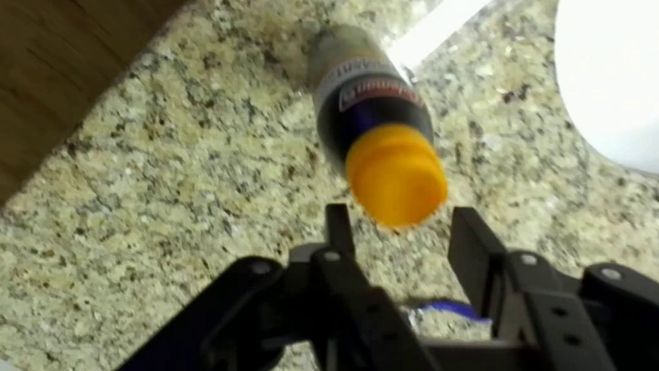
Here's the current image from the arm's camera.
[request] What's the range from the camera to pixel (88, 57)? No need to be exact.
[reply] 1.15 meters
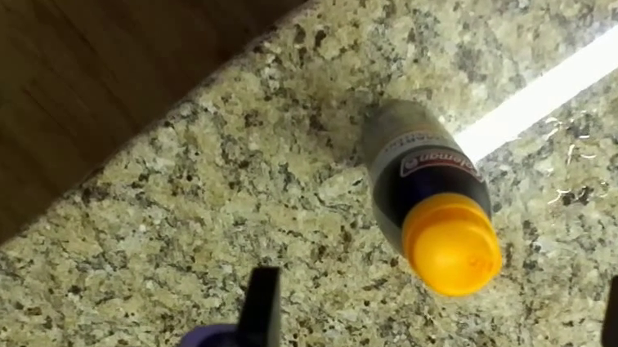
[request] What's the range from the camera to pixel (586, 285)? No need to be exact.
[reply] 0.42 meters
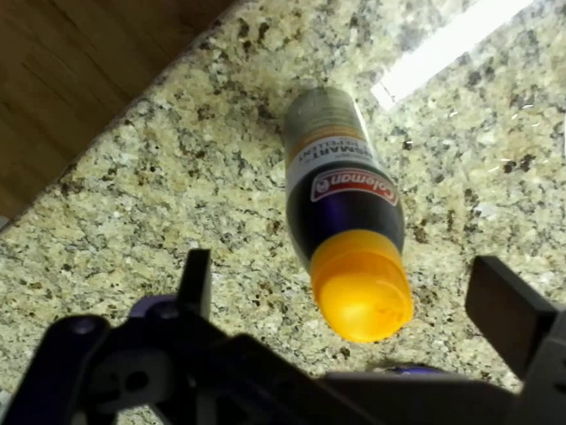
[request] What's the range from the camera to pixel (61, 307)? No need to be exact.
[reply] 0.41 meters
